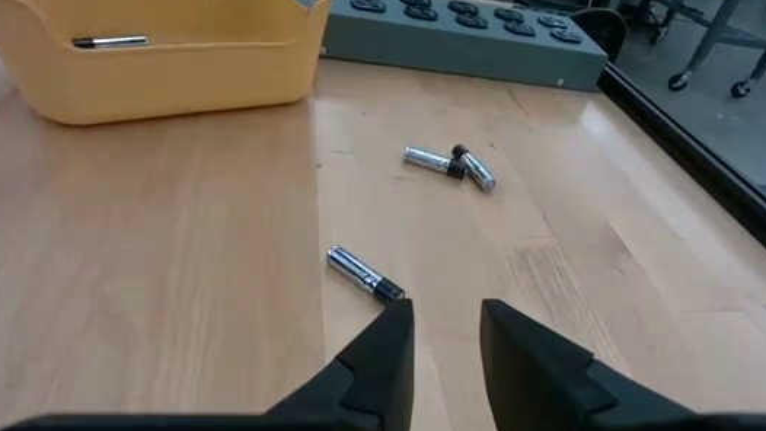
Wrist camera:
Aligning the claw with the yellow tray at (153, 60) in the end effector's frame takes 15.5cm left and 5.5cm up.
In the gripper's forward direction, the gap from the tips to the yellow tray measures 19.4cm.
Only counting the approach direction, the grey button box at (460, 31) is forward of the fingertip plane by 37.0cm.
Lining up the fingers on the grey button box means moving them 4.2cm right and 7.9cm up.
